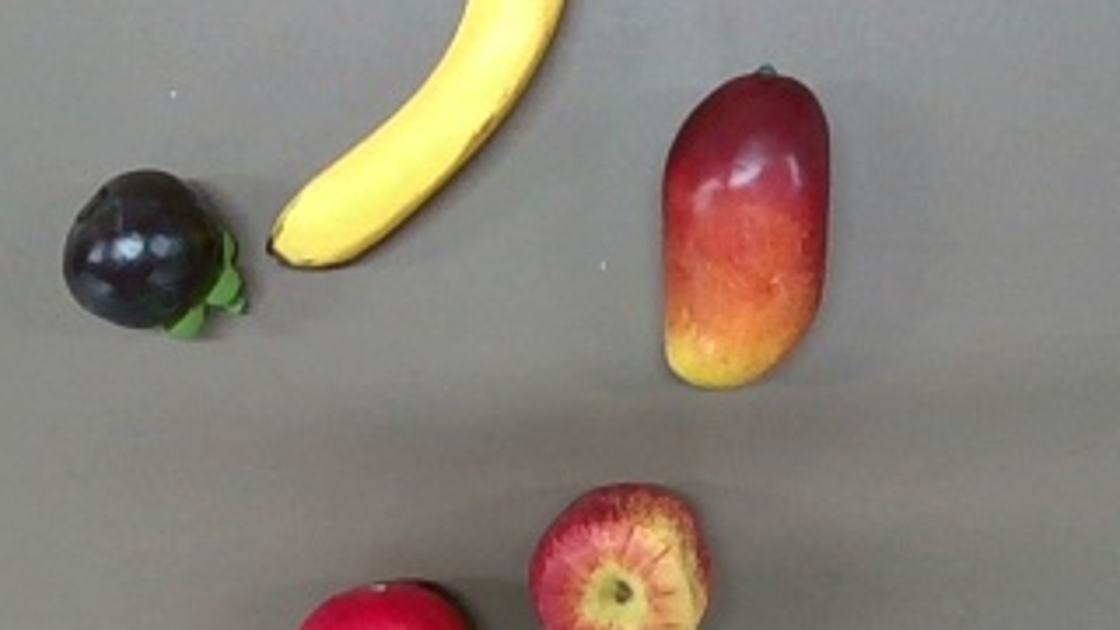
Input: If you sort the dark purple fruit @ (148, 243) and the apple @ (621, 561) by negative x ascending, which is at index 0, the apple or the dark purple fruit @ (148, 243)?
Output: the apple
Input: After a quarter turn counterclockwise, is the apple above or below the banana?
Output: above
Input: If the dark purple fruit @ (148, 243) were nudged slightly to the left from the camera's view, would the dark purple fruit @ (148, 243) and the banana end up further apart or closer together?
Output: further apart
